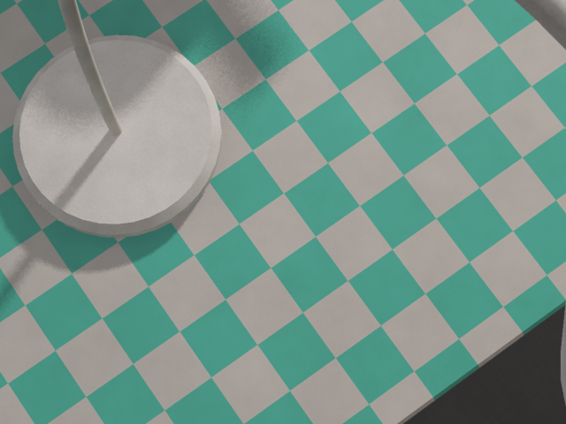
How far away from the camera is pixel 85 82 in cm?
67.1

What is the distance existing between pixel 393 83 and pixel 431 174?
5.9cm

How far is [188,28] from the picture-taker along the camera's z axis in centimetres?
69.8

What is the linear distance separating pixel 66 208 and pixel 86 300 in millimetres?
54

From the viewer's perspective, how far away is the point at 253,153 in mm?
681

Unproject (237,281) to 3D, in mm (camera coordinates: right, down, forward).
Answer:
(-26, 39, 664)

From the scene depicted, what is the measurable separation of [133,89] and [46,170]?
6.8 cm

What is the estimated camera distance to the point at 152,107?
2.191 ft

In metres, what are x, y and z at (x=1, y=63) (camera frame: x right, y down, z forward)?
(-0.167, -0.088, 0.693)

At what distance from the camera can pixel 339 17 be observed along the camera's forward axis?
2.295 ft

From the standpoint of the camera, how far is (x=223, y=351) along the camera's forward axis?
0.655m

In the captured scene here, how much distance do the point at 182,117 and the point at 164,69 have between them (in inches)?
1.21

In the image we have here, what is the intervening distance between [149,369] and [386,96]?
0.687 feet

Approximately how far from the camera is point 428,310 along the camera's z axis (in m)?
0.660

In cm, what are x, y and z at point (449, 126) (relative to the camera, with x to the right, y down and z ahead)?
(9.8, -5.0, 68.4)

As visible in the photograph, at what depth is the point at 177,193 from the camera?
2.155ft

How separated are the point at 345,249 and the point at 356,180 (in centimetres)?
4.1

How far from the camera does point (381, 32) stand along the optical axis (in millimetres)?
697
